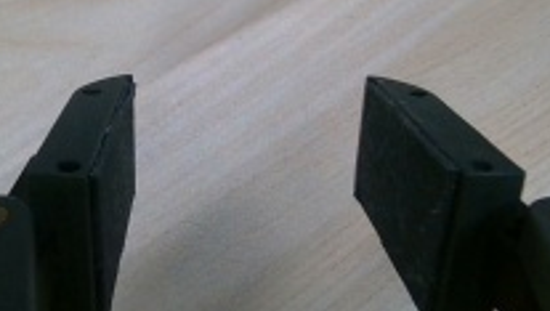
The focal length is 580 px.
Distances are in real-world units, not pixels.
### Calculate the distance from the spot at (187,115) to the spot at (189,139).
0.3 in

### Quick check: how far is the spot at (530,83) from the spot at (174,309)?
4.5 in

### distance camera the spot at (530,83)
6.5 in

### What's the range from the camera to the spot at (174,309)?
4.8 in

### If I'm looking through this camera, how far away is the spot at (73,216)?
2.9 in

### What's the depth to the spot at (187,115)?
5.6 in

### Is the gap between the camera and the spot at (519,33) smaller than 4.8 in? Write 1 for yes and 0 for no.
0

